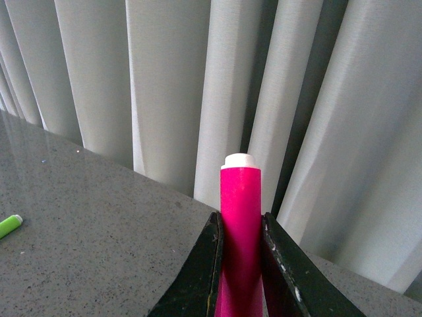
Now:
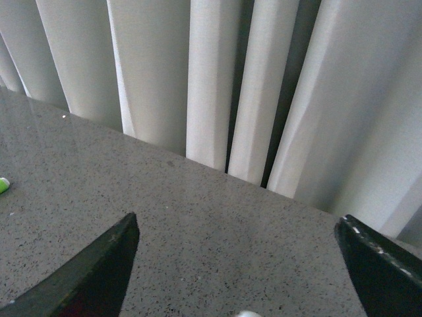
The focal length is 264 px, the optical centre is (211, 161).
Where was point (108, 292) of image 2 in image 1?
on the gripper
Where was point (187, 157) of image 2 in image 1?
[195, 198]
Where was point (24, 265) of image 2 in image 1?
[30, 309]
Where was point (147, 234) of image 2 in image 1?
[153, 280]
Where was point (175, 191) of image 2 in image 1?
[182, 234]
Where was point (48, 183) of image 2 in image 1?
[59, 221]
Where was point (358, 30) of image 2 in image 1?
[362, 96]
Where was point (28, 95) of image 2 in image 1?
[45, 128]
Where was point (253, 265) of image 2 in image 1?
out of view
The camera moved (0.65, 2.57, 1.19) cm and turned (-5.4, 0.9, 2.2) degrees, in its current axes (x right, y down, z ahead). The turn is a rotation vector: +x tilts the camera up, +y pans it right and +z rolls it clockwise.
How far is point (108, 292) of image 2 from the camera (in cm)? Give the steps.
Match in image 1: it moves with the camera, so can't triangulate
Depth by eye ≈ 7.9 cm
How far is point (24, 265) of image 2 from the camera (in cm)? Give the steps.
Match in image 1: (30, 309)
Lens distortion: small
Corrected for the turn = (30, 309) rotated by (5.4, -0.9, -2.2) degrees = (38, 286)
Disparity in y = 286 − 265 = 21 px
Pixels from centre = 286 − 161 = 125 px
Depth = (focal length × move down − pixels from centre × move ahead) ÷ disparity = (264 × 2.57 − 125 × 1.19) ÷ 21 = (678.48 − 148.75) ÷ 21 = 529.73 ÷ 21 = 25.2 cm
